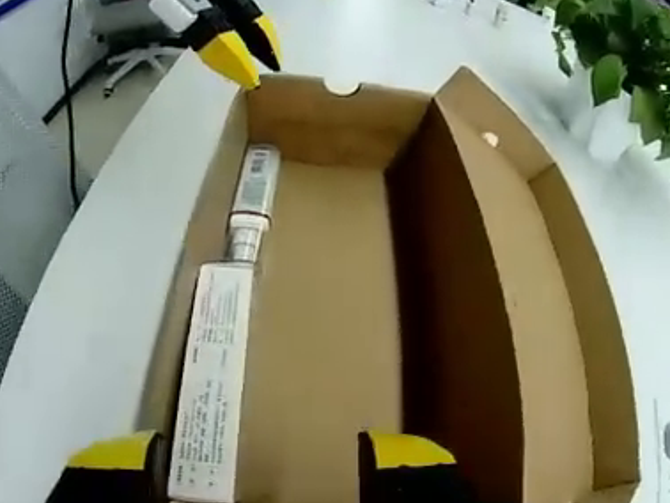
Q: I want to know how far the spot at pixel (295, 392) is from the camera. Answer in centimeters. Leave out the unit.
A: 21.1
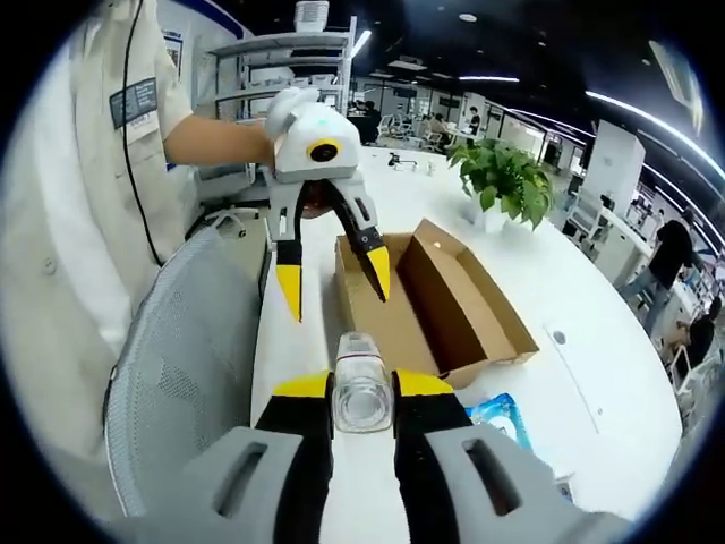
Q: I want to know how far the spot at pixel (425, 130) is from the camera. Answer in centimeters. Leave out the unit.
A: 506.9
